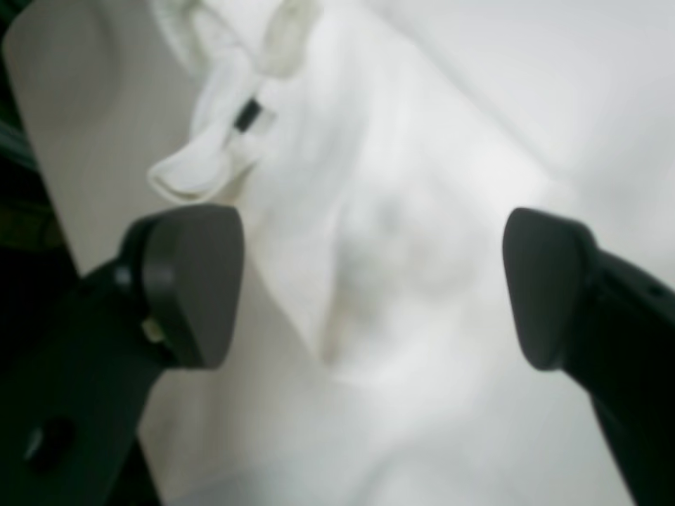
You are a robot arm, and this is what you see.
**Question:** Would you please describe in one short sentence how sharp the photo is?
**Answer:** The photo is blurry overall, with soft edges and little fine detail.

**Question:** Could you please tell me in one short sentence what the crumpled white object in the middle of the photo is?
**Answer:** It is a piece of soft white fabric that looks like a garment, probably a T-shirt.

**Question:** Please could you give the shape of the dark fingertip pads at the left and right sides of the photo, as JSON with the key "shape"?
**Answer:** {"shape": "rounded"}

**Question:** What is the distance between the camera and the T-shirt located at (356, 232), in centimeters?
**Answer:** 27.1 cm

